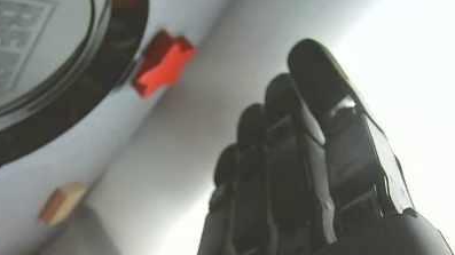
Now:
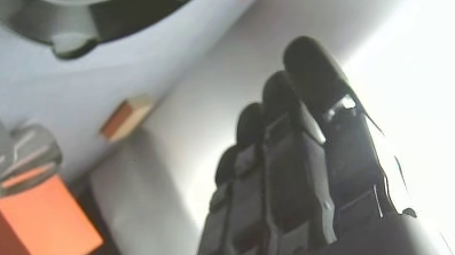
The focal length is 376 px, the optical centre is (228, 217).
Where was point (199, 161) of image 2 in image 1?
[141, 234]
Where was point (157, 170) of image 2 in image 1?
[103, 244]
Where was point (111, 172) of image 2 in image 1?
[60, 249]
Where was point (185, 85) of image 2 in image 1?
[117, 166]
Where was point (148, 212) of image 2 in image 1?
out of view
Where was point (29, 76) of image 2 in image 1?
out of view
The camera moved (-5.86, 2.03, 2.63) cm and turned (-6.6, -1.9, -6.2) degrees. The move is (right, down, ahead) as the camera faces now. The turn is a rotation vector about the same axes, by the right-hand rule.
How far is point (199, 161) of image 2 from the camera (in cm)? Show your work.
Match in image 1: (141, 234)
Lens distortion: small
Corrected for the turn = (141, 234) rotated by (6.6, 1.9, 6.2) degrees = (155, 182)
Shift in x = 155 − 199 = -44 px
Pixels from centre = 155 − 228 = -73 px
Depth = (focal length × move right − pixels from centre × move ahead) ÷ shift = (376 × (-5.86) − (-73) × 2.63) ÷ (-44) = (-2203.36 − (-191.99)) ÷ (-44) = -2011.37 ÷ (-44) = 45.7 cm
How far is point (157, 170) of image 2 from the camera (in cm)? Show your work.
Match in image 1: (103, 244)
Lens distortion: small
Corrected for the turn = (103, 244) rotated by (6.6, 1.9, 6.2) degrees = (117, 188)
Shift in x = 117 − 157 = -40 px
Pixels from centre = 117 − 228 = -111 px
Depth = (focal length × move right − pixels from centre × move ahead) ÷ shift = (376 × (-5.86) − (-111) × 2.63) ÷ (-40) = (-2203.36 − (-291.93)) ÷ (-40) = -1911.43 ÷ (-40) = 47.8 cm
